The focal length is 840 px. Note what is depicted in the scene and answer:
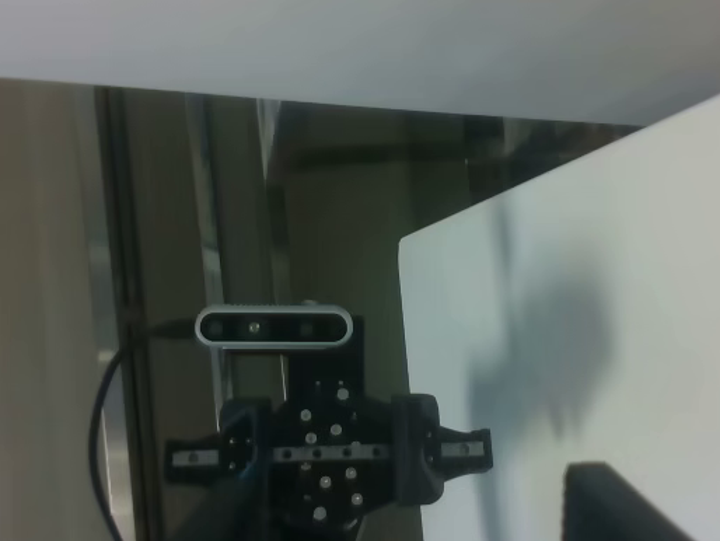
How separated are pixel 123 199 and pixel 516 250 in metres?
1.312

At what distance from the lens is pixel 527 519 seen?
468 mm

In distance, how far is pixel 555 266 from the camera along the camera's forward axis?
415 millimetres

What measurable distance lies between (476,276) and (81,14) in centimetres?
26.8

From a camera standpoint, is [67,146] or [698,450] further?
[67,146]

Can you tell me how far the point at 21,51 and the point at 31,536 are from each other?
1358 mm

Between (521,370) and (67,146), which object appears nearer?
(521,370)

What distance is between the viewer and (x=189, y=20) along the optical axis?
1.375 ft

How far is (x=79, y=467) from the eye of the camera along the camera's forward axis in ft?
5.261

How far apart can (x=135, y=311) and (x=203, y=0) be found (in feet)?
4.280

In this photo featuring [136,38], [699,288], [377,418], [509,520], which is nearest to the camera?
[699,288]

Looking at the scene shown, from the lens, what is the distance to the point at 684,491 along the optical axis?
317 millimetres

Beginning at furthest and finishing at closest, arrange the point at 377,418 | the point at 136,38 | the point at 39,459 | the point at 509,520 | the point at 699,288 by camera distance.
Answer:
the point at 39,459 → the point at 509,520 → the point at 136,38 → the point at 377,418 → the point at 699,288

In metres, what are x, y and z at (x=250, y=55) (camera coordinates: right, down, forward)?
(-0.059, -0.116, 0.464)

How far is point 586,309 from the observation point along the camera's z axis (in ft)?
1.250

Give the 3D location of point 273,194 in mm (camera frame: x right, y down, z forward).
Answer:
(-169, -150, 1664)

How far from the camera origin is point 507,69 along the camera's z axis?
485mm

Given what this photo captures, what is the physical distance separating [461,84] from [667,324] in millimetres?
239

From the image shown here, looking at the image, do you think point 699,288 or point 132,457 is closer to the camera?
point 699,288

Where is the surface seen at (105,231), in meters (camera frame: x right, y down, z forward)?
(-0.489, -0.074, 1.645)

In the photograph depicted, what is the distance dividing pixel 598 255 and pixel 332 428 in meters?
0.142

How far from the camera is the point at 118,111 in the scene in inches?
65.73

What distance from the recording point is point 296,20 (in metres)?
0.420
